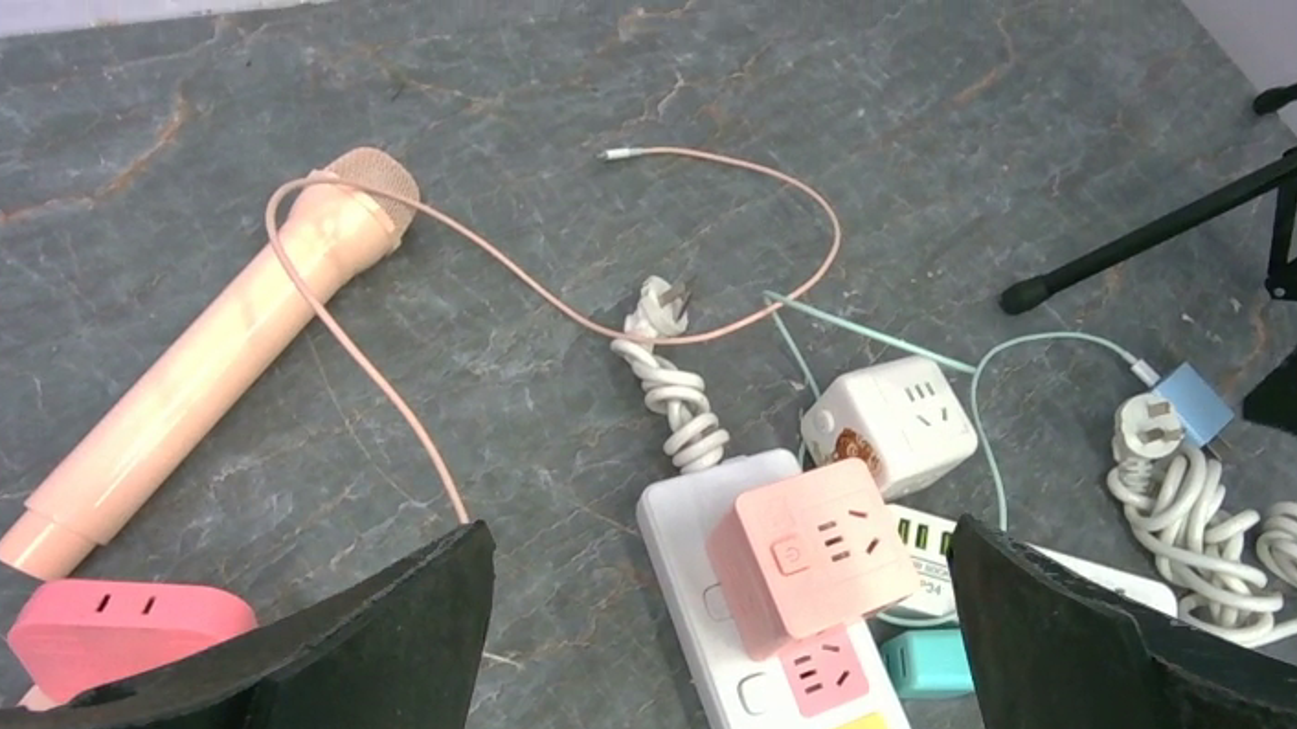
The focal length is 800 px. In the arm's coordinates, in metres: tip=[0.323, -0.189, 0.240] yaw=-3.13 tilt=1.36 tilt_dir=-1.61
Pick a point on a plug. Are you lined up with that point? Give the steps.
Plug: at (1152, 432)
Where the gripper would land if lowered vertically: (623, 716)
Gap right in the picture ≈ 0.269 m
Gap up in the picture ≈ 0.145 m
Picture right, in the arm's axes = (cos(yaw), sin(yaw)) = (cos(-3.13), sin(-3.13)) = (-1.000, -0.012)
Picture up, in the arm's axes = (-sin(yaw), cos(yaw)) = (0.012, -1.000)
Move = gap right × picture right + gap up × picture up = 0.269 × (-1.000, -0.012) + 0.145 × (0.012, -1.000) = (-0.267, -0.148) m
Target = tip + move = (0.323, -0.189) + (-0.267, -0.148) = (0.056, -0.337) m
Length of the move = √((-0.267)² + (-0.148)²) = 0.305 m
Lined up (within 0.02 m)? 0.305 ≥ 0.02, so no
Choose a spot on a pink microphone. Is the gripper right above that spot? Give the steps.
Pink microphone: at (346, 228)
Where the gripper would land if lowered vertically: (623, 716)
Gap right in the picture ≈ -0.145 m
Gap up in the picture ≈ 0.207 m
Picture right, in the arm's axes = (cos(yaw), sin(yaw)) = (cos(-3.13), sin(-3.13)) = (-1.000, -0.012)
Picture up, in the arm's axes = (-sin(yaw), cos(yaw)) = (0.012, -1.000)
Move = gap right × picture right + gap up × picture up = -0.145 × (-1.000, -0.012) + 0.207 × (0.012, -1.000) = (0.147, -0.205) m
Target = tip + move = (0.323, -0.189) + (0.147, -0.205) = (0.470, -0.394) m
Length of the move = √(0.147² + (-0.205)²) = 0.252 m
Lined up (within 0.02 m)? 0.252 ≥ 0.02, so no
